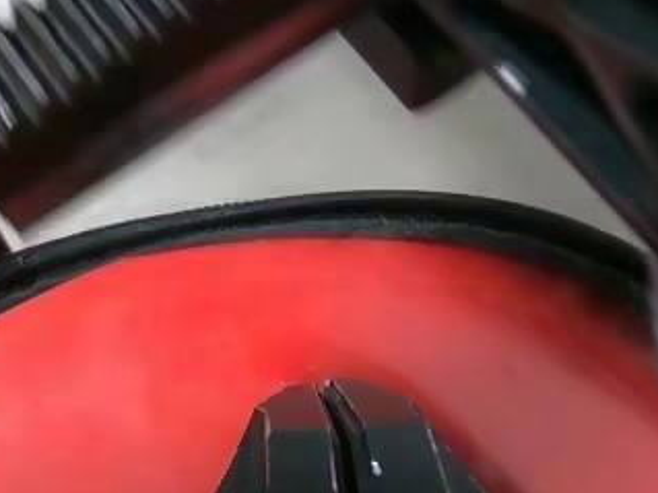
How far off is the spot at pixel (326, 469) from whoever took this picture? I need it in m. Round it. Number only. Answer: 0.07
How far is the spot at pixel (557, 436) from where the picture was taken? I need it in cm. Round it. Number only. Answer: 11
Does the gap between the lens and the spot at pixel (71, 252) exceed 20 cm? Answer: Nope.
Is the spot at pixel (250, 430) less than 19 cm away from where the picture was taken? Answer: Yep.
